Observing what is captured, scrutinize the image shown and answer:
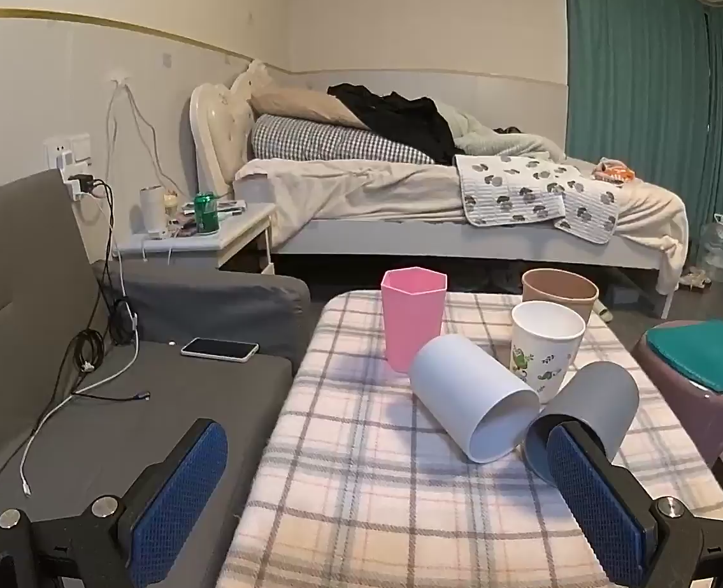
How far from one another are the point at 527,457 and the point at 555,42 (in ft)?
10.491

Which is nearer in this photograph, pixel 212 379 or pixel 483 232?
pixel 212 379

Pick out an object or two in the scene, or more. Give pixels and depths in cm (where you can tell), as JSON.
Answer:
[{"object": "pink cup", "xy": [411, 315], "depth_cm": 36.6}, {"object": "phone", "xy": [220, 348], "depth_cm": 79.9}, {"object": "printed white cup", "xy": [545, 344], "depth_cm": 30.8}, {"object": "teal cushion", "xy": [709, 364], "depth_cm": 42.8}, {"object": "plaid-covered table", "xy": [375, 539], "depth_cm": 22.2}, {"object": "brown cup", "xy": [560, 293]}]

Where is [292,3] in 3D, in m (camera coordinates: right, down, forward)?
(-0.566, -2.222, 2.369)

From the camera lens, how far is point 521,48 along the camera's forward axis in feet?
7.736

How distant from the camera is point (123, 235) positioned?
3.520ft

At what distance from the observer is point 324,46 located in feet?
8.245

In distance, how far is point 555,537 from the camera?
0.677 feet

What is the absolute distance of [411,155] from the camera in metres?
1.510

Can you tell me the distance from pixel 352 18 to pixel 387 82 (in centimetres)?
59.2

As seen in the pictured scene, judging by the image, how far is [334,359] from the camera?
0.423 metres

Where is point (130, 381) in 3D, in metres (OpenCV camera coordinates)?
(-0.477, 0.171, 0.691)

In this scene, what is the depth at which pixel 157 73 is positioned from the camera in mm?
1103

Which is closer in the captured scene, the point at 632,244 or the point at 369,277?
the point at 632,244

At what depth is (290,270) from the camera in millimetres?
1826

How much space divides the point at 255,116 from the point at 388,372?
1.705 meters

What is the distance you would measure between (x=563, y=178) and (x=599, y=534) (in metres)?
1.609
